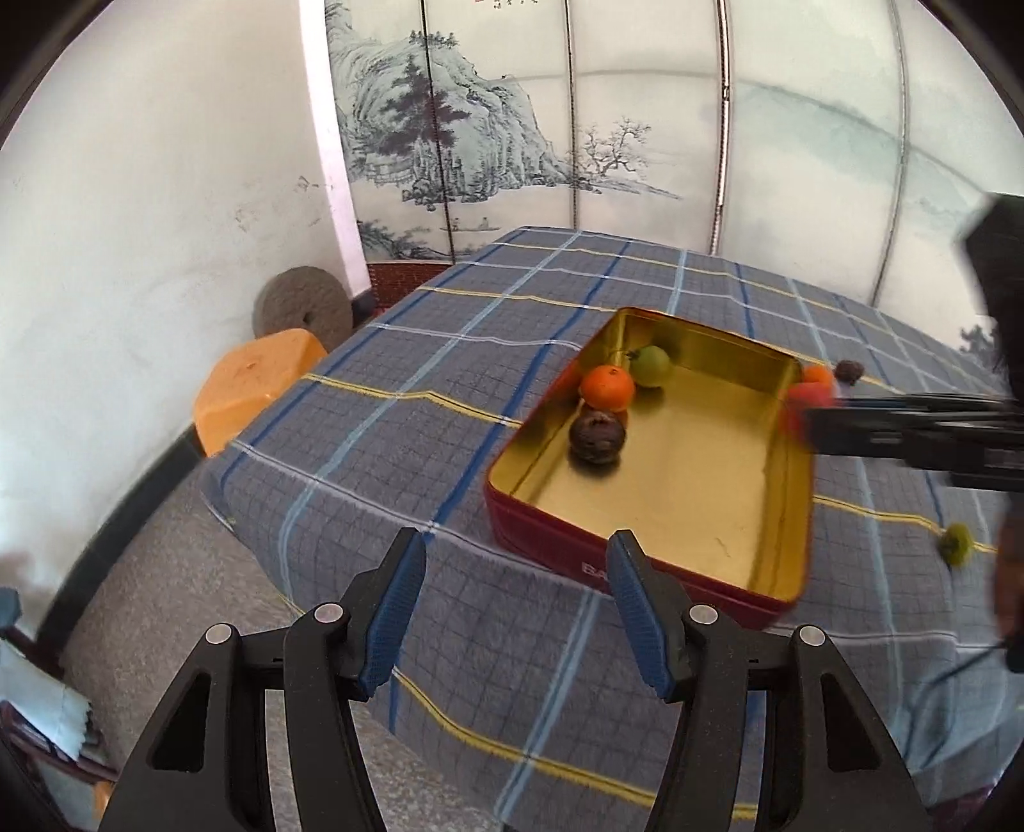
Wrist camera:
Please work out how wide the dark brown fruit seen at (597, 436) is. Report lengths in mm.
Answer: approximately 38 mm
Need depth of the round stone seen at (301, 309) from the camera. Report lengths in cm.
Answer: approximately 138.3 cm
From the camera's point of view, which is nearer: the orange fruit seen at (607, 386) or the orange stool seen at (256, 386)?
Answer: the orange fruit
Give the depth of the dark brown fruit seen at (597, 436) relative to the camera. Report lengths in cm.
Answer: approximately 25.7 cm
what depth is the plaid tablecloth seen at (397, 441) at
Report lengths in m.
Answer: approximately 0.293 m
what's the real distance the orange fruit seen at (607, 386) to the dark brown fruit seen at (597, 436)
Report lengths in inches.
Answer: approximately 1.9 in
